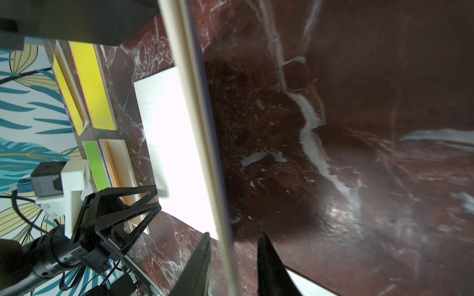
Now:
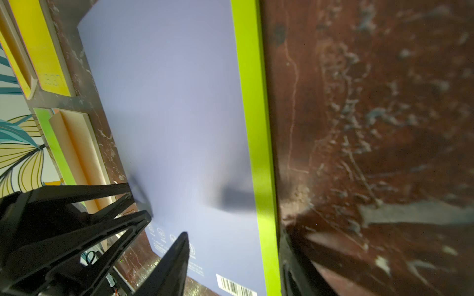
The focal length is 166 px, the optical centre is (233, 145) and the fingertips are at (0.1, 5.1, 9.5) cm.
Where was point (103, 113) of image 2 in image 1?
[136, 138]
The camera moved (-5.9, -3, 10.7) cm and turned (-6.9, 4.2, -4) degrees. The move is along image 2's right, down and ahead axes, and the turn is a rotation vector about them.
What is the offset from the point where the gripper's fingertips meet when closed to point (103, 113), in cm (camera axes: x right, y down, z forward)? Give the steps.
Same point in image 1: (136, 138)
Lens distortion: small, but non-square pixels can throw off triangulation
Estimated depth ≈ 18.4 cm
Right of the camera ≈ -14.3 cm
Down from the camera ≈ -3.3 cm
From the fingertips = (right, down, depth) - fingertips = (-14.3, -3.3, 18.4) - (0.1, 5.1, 9.5) = (-14.4, -8.4, 8.9) cm
Between the fingers? no
